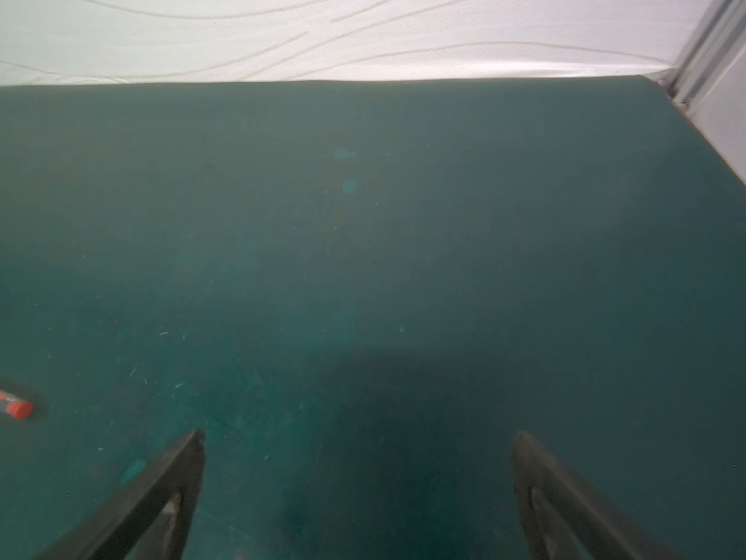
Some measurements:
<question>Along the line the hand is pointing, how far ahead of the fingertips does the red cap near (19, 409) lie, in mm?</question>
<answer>63 mm</answer>
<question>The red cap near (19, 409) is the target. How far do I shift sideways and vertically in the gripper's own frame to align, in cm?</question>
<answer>Left 18.9 cm / down 5.6 cm</answer>
